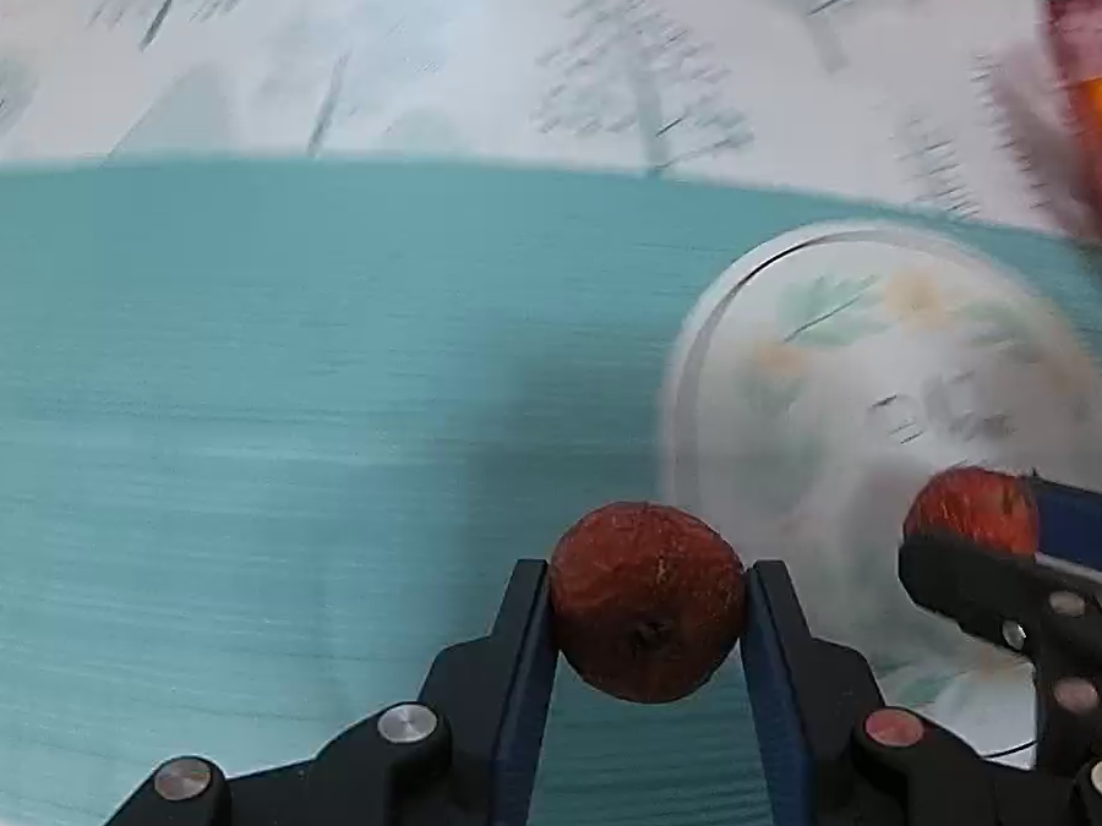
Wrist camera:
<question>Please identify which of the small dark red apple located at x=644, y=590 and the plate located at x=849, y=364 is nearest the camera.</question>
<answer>The small dark red apple</answer>
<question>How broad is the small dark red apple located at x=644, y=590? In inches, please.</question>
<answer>Approximately 1.2 in</answer>
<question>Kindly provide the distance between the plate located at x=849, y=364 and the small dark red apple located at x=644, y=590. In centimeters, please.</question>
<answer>Approximately 16.2 cm</answer>
